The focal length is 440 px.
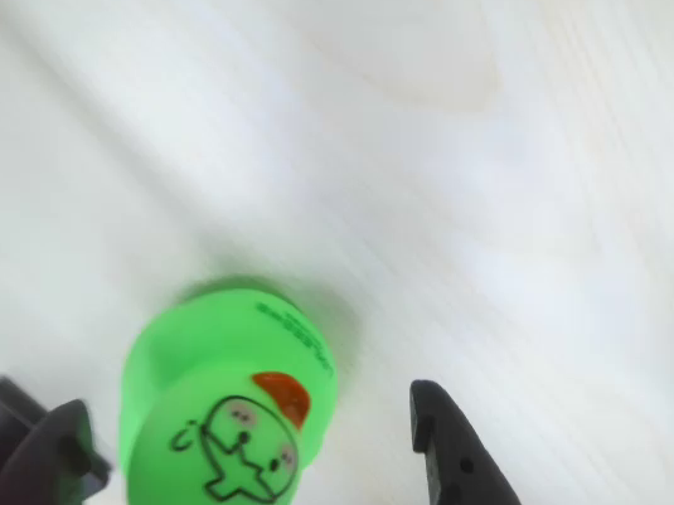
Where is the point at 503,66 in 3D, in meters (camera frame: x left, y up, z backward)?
(-0.047, 0.053, -0.127)

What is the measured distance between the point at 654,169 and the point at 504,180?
4.2 cm

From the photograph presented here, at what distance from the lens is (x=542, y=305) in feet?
0.445

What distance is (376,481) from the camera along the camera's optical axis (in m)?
0.145

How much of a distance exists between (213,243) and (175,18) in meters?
0.067

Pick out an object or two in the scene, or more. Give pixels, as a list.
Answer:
- green duck [226, 423]

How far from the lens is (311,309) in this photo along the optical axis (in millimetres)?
138

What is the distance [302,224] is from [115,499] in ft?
0.388

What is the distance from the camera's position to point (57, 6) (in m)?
0.130

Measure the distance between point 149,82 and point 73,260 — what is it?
0.061 metres

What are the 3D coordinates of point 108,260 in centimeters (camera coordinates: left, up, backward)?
(7.3, -0.2, -13.9)

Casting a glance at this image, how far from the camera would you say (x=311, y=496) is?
14.7 cm

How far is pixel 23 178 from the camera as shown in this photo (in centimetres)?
13.7

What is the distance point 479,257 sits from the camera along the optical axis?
134mm

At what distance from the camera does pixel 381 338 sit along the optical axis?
0.455 ft
